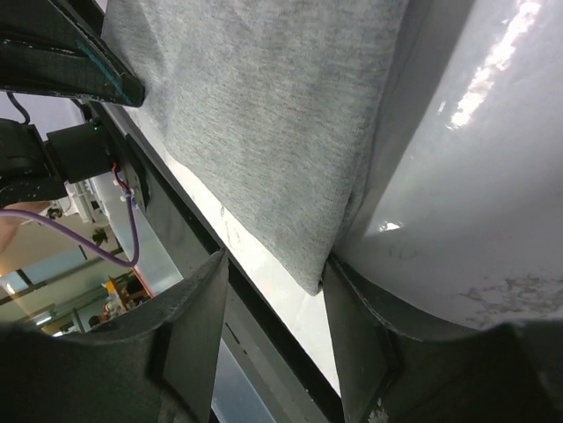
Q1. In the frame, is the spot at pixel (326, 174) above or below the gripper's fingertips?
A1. above

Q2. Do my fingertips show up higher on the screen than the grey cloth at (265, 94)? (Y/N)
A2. N

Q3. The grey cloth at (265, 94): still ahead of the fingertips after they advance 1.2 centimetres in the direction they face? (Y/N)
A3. Y

